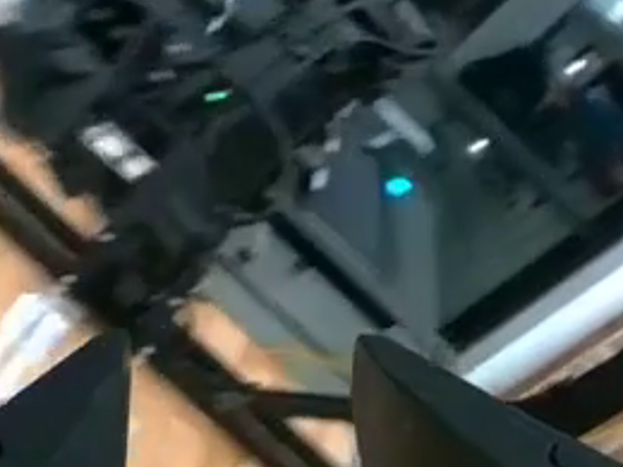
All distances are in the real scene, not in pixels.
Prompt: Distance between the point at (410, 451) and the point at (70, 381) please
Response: The 3D distance between the point at (410, 451) and the point at (70, 381) comes to 0.038 m.

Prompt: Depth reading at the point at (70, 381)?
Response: The range from the camera to the point at (70, 381) is 0.083 m.

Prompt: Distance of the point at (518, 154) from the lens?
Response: The depth of the point at (518, 154) is 3.787 m.

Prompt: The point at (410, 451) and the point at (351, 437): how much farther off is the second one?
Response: Along the optical axis, the point at (351, 437) is offset behind the point at (410, 451) by 0.903 m.

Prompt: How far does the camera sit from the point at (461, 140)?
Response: In this image, the depth of the point at (461, 140) is roughly 3.807 m.

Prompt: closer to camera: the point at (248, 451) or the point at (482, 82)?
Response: Of the point at (248, 451) and the point at (482, 82), the one in front from the camera's view is the point at (248, 451).

